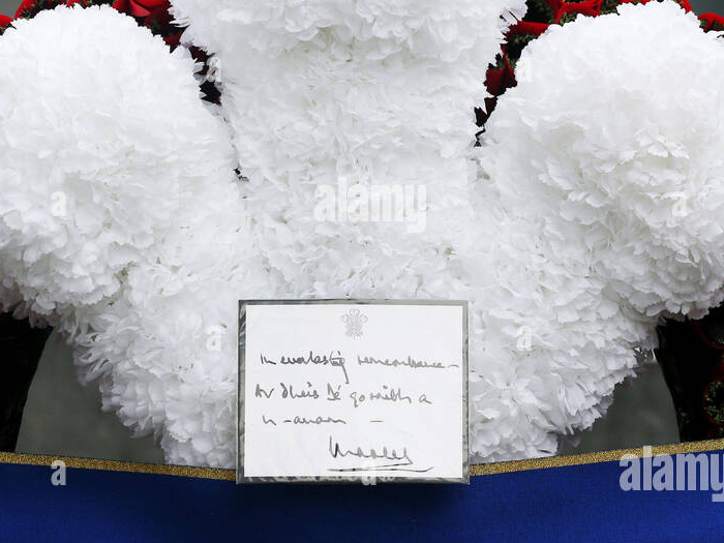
The width across the handwritten note card works out to 111 millimeters.
From the lens, the gold trim on ribbon at (x=223, y=474) is about 1032 millimeters away.
